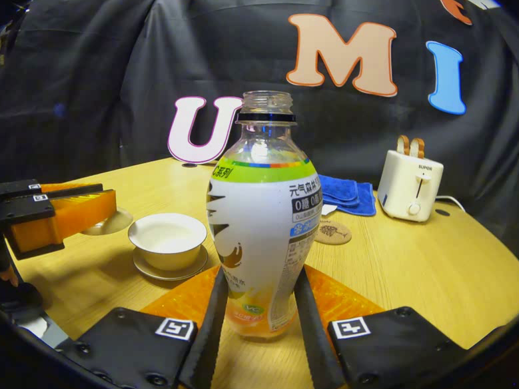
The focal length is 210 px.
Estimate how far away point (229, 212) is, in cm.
8.6
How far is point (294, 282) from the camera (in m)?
0.109
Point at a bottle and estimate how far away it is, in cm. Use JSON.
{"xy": [265, 197], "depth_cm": 8.3}
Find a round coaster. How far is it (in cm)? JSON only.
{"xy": [333, 234], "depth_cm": 35.6}
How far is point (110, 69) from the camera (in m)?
0.604
